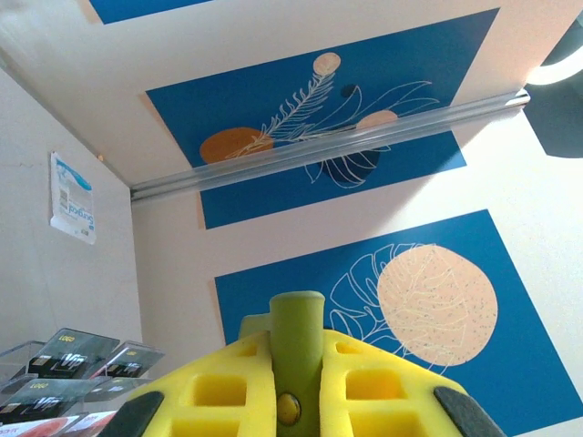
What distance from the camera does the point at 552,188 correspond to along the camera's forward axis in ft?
2.64

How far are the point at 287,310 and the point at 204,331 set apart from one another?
0.69 metres

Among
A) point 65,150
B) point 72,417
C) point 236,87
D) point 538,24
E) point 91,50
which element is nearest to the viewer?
point 72,417

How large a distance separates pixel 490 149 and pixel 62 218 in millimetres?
876

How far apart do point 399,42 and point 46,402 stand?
68.7 centimetres

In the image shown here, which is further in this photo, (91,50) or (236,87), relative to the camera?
(236,87)

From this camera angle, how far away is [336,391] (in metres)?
0.06

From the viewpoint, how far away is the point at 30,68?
49.0 cm

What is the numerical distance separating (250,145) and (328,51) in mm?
269

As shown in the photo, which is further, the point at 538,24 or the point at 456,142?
the point at 456,142

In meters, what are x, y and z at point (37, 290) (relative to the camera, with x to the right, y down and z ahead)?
(-0.287, 0.082, 0.401)

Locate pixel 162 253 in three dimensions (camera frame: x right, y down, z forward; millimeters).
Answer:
(-281, 77, 777)

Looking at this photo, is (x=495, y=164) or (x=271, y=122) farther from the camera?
(x=495, y=164)

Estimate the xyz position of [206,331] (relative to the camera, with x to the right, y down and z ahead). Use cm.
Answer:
(-17.1, 22.8, 71.4)

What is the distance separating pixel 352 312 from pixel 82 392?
513 mm

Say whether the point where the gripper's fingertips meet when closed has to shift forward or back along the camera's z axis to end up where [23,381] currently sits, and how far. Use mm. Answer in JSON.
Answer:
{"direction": "forward", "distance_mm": 150}

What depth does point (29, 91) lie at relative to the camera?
0.52 metres

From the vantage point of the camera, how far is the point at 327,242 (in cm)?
77.8

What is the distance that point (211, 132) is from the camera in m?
0.72

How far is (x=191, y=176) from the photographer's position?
81.7cm

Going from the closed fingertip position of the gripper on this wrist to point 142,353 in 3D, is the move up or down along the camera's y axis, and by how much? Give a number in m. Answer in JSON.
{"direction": "down", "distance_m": 0.106}

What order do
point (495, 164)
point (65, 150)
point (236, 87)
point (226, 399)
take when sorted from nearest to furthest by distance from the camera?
point (226, 399)
point (65, 150)
point (236, 87)
point (495, 164)

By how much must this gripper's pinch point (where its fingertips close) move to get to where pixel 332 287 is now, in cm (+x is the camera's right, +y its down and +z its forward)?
(8.1, 10.9, 64.9)

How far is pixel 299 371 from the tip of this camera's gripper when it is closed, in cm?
2.3

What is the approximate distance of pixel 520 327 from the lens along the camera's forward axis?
2.288 ft

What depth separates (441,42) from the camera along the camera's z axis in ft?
2.14

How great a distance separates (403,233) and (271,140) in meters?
0.35
